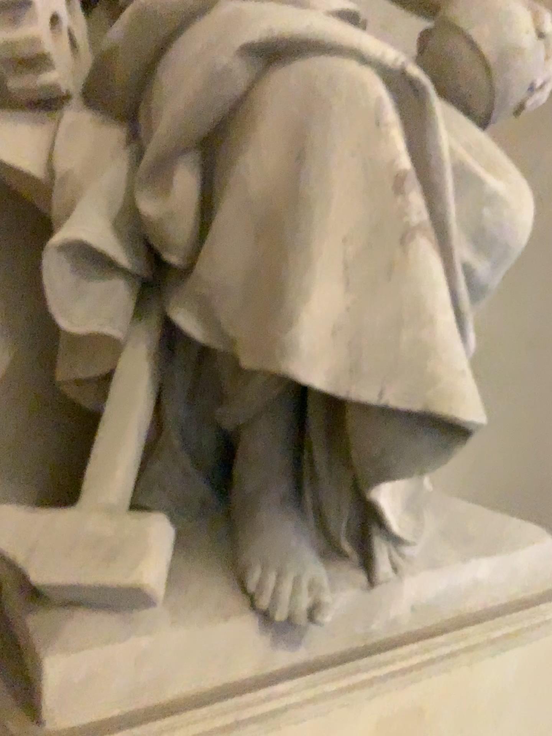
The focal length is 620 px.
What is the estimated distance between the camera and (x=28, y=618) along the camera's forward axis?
1.17 metres

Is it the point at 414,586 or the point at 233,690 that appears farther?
the point at 414,586

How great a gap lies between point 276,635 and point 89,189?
1.08 m

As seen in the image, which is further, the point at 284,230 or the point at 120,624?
the point at 120,624

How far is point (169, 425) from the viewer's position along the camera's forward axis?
5.05ft

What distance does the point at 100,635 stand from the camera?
111 cm

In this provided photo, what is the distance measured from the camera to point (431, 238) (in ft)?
3.54

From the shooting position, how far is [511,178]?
56.7 inches

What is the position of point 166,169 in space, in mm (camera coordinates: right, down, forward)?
(-217, -386, 1224)

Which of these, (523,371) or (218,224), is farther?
(523,371)

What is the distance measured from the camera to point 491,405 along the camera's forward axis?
262cm

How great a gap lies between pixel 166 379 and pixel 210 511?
34 centimetres

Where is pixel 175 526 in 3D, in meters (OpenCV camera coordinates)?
(-0.24, 0.38, 1.46)

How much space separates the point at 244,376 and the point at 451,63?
38.9 inches

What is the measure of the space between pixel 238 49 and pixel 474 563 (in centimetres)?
132

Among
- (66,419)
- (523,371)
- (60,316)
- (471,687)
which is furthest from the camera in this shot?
(523,371)

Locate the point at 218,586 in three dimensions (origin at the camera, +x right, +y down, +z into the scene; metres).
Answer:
(-0.12, 0.46, 1.28)

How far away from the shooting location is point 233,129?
113 cm

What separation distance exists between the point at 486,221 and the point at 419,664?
995mm

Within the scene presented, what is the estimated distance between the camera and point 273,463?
1382 millimetres

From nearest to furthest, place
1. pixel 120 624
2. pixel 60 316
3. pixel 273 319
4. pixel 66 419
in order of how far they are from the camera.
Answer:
pixel 273 319 → pixel 120 624 → pixel 60 316 → pixel 66 419

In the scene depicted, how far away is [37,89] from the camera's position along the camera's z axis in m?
1.44

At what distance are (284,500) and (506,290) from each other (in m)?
1.72
